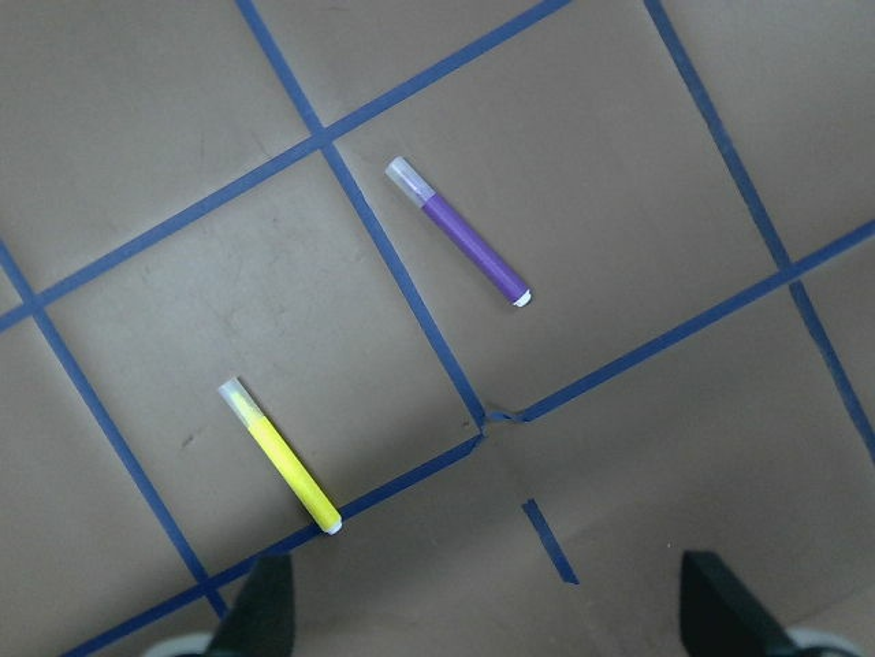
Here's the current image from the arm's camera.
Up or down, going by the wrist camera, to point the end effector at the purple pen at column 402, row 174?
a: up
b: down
a: up

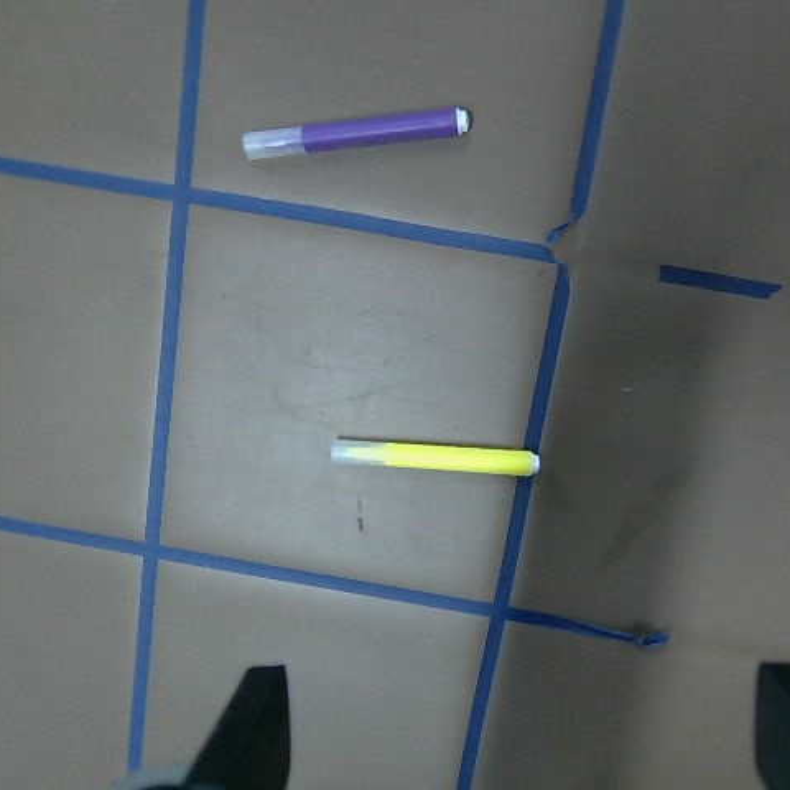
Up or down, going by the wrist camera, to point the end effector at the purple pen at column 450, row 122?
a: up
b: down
a: up

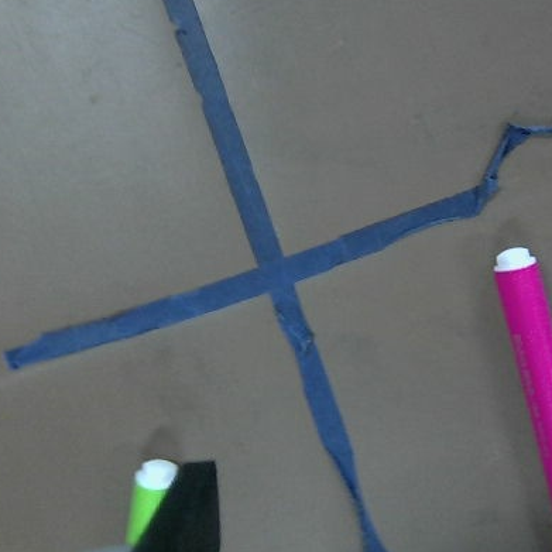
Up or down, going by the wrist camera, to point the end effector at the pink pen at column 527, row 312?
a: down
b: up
b: up

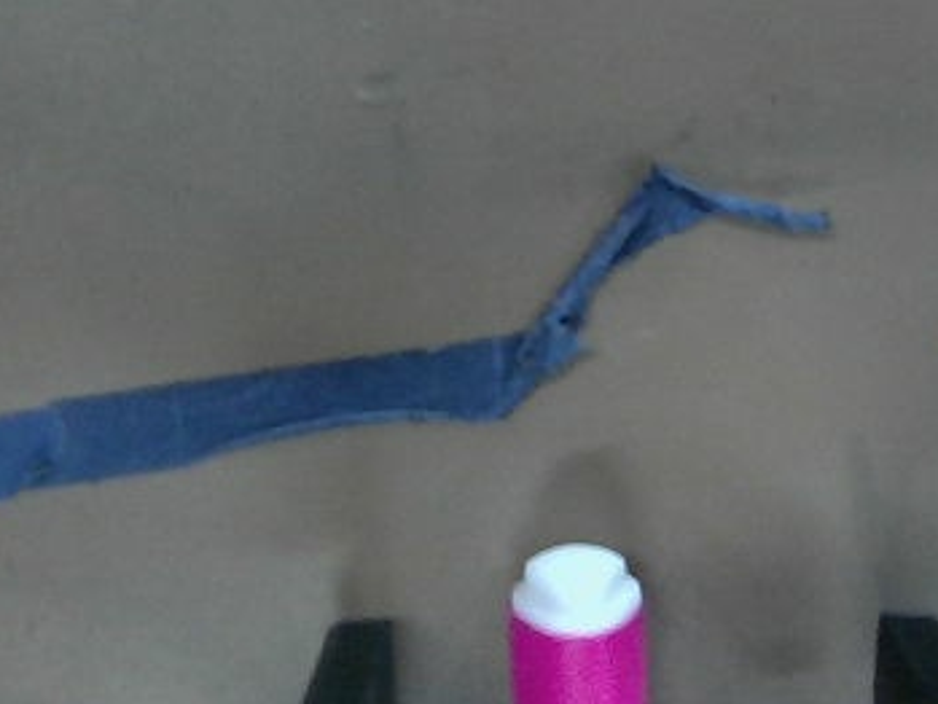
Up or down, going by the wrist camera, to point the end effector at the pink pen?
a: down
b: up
b: up

